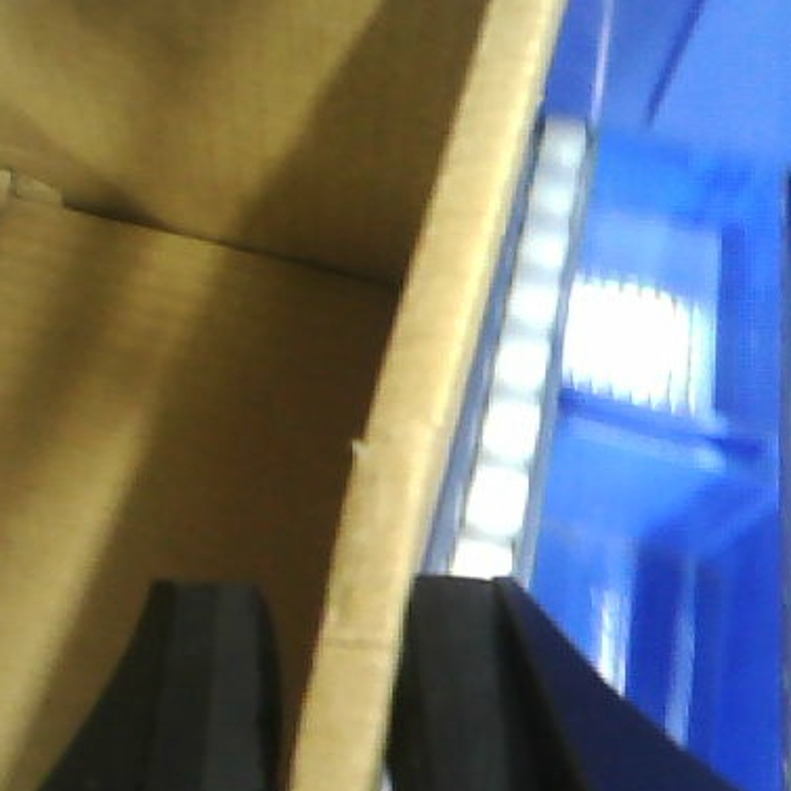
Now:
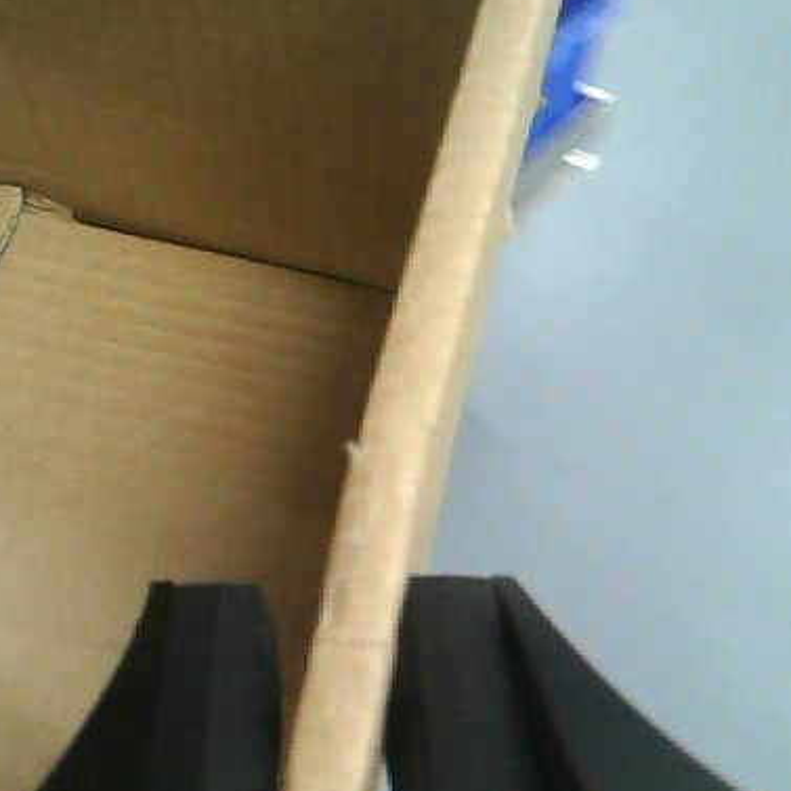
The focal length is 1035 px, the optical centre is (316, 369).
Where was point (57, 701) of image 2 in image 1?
[54, 563]
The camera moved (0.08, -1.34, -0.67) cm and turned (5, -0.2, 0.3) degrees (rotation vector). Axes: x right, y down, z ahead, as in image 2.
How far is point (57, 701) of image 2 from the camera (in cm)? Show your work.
Same point in image 1: (54, 563)
Lens distortion: small
Corrected for the turn = (54, 563) rotated by (-5, 0.2, -0.3) degrees = (54, 659)
Parallax in y = 659 − 701 = -42 px
Pixels from centre = 659 − 369 = 290 px
Depth = (focal length × move down − pixels from centre × move ahead) / parallax = (1035 × (-1.34) − 290 × (-0.67)) / (-42) = (-1386.9 − (-194.3)) / (-42) = -1192.6 / (-42) = 28.4 cm
